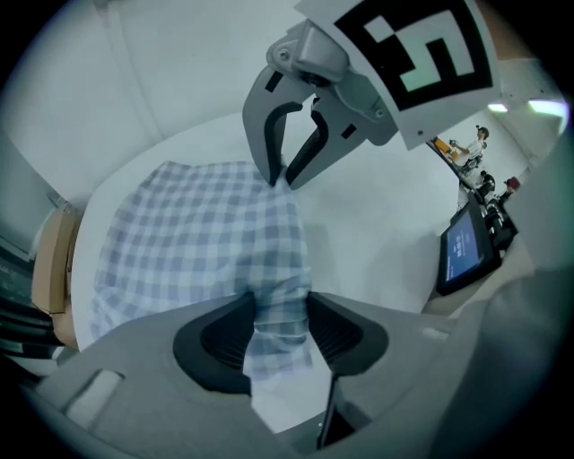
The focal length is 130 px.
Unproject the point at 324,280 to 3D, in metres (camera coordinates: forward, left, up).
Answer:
(0.124, -0.039, -0.051)

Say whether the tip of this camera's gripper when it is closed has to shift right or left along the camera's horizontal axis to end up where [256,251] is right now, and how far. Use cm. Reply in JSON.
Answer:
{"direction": "left", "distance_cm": 3.0}

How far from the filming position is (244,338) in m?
0.08

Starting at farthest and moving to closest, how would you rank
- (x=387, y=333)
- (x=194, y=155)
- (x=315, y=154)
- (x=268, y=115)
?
(x=194, y=155) → (x=315, y=154) → (x=268, y=115) → (x=387, y=333)

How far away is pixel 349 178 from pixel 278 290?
184 millimetres

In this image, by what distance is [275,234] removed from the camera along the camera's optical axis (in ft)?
0.37

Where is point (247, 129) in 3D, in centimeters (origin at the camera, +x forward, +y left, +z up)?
(10.1, 3.1, 8.5)

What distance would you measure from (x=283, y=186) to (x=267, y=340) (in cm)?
14.5

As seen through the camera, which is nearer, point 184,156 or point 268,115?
point 268,115

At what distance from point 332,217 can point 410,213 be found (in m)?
0.14

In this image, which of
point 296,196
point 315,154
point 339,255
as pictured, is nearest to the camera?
point 315,154

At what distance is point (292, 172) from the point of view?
139mm

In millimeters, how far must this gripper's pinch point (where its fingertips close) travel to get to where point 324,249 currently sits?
54

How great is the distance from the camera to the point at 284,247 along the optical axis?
0.360 feet

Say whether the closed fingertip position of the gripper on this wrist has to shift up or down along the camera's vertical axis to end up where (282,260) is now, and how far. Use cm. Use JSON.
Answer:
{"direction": "up", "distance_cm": 2.7}

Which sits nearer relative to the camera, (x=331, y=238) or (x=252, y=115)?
(x=252, y=115)

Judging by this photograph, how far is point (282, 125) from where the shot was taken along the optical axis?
124mm

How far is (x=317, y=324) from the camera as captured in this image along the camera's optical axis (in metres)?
0.08

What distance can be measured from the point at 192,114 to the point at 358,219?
531 millimetres

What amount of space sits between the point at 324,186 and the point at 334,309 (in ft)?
0.50

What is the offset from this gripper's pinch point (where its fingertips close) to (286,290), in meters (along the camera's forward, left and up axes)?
(-0.011, 0.006, 0.004)

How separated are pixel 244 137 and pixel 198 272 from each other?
270 mm

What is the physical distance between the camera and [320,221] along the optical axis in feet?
0.50

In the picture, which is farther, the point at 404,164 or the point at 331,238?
the point at 404,164

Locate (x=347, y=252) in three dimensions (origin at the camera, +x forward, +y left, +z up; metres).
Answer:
(0.138, -0.069, -0.027)

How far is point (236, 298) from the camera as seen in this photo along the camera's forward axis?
3.34 inches

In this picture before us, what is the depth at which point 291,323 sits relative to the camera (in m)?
0.09
